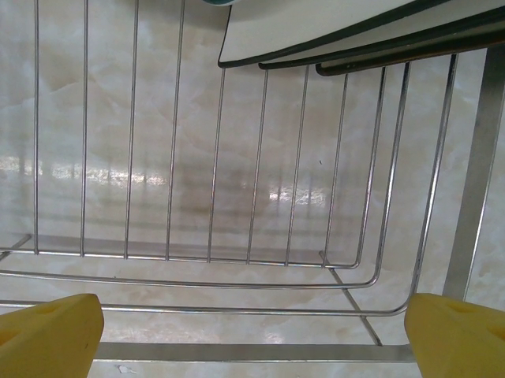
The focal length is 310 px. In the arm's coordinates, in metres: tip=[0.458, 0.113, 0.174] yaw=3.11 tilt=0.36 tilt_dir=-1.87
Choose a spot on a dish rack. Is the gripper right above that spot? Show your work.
Dish rack: at (483, 149)
Spot straight below the gripper: (232, 215)
Gap right in the picture ≈ 0.121 m
Gap up in the picture ≈ 0.051 m
Picture right, in the arm's axes = (cos(yaw), sin(yaw)) = (cos(3.11), sin(3.11)) = (-1.000, 0.032)
Picture up, in the arm's axes = (-sin(yaw), cos(yaw)) = (-0.032, -1.000)
Move = gap right × picture right + gap up × picture up = 0.121 × (-1.000, 0.032) + 0.051 × (-0.032, -1.000) = (-0.123, -0.047) m
Target = tip + move = (0.458, 0.113) + (-0.123, -0.047) = (0.335, 0.066) m
Distance to move = √((-0.123)² + (-0.047)²) = 0.132 m
Lined up (within 0.02 m)? 0.132 ≥ 0.02, so no
